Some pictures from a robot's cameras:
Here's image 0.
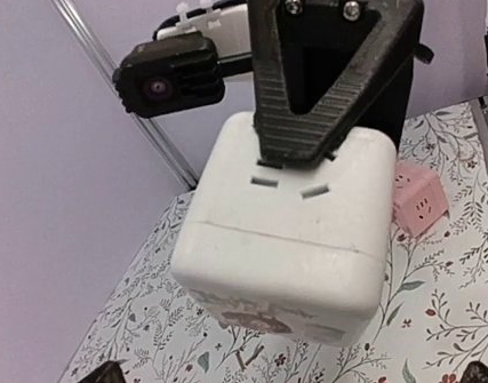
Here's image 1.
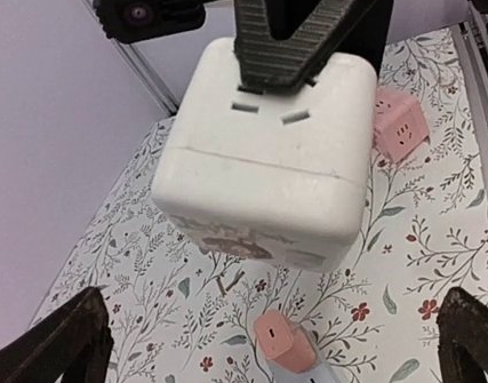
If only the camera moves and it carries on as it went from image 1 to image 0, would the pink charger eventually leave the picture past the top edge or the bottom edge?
The bottom edge.
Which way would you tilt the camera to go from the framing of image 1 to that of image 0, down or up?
Up.
